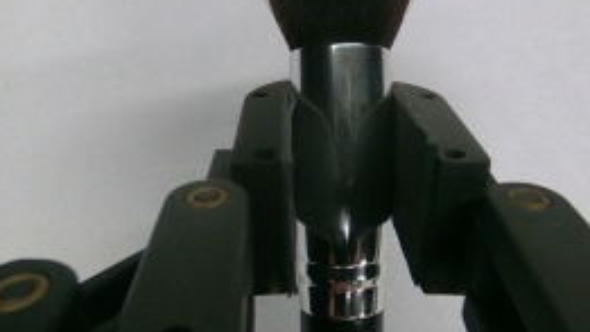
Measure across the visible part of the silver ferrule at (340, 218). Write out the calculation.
Actual span ≈ 5.6 cm
Opposite edges: (340, 44), (340, 319)
Span in the image = 319 - 44 = 275 px
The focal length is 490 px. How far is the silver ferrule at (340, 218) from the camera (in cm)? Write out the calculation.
Depth = focal length · actual span / span in the image = 490 · 5.6 / 275 = 10.0 cm
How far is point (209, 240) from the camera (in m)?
0.068
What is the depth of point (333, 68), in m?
0.101
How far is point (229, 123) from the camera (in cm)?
15.7
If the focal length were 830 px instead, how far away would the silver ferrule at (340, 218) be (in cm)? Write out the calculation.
Depth = focal length · actual span / span in the image = 830 · 5.6 / 275 = 16.9 cm
